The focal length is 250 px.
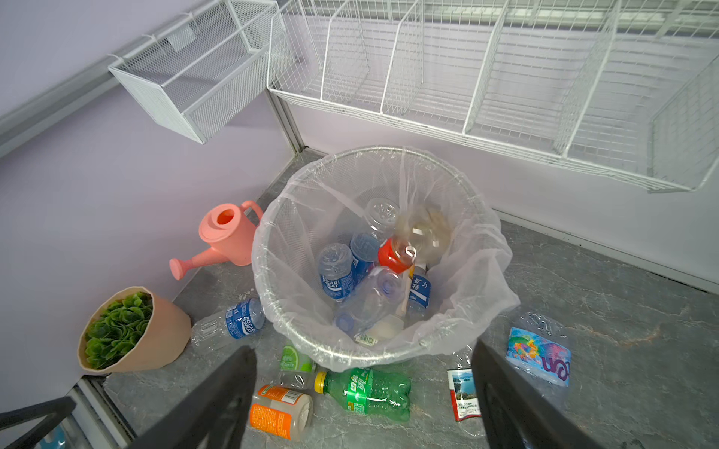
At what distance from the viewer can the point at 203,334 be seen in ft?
1.600

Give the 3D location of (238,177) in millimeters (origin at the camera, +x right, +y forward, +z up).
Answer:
(-330, 677, 103)

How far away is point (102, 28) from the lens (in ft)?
1.312

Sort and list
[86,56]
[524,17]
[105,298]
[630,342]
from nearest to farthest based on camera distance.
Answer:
[524,17] < [86,56] < [630,342] < [105,298]

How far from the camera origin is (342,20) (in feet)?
1.455

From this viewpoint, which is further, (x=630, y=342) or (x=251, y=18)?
(x=251, y=18)

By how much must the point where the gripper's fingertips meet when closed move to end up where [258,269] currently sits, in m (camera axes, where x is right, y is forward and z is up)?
(-0.116, 0.189, -0.003)

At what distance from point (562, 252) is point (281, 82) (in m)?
0.660

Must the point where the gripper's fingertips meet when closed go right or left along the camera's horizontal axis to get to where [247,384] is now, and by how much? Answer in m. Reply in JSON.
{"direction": "left", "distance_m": 0.042}

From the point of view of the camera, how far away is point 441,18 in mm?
361

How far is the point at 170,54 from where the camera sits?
1.511 ft

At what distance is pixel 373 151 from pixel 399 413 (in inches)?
14.61

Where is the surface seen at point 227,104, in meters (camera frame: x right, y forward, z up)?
(-0.228, 0.430, 0.181)

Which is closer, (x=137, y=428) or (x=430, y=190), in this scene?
(x=430, y=190)

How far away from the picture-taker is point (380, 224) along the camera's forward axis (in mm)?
441

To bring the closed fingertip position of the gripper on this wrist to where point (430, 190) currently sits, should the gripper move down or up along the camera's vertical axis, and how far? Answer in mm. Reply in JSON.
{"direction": "up", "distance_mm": 87}

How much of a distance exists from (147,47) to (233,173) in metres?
0.285

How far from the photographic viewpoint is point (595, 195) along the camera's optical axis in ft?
1.510

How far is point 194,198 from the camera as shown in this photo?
597mm

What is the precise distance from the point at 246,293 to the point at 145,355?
7.51 inches

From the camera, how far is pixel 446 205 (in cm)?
34.1

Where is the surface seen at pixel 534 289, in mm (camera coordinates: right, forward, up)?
(342, 497, -131)

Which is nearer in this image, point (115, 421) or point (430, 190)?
point (430, 190)

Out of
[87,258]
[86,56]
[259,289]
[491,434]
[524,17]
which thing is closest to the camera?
[491,434]

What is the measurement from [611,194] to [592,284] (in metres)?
0.163

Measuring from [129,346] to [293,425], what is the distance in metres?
0.325

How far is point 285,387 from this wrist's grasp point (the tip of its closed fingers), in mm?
470
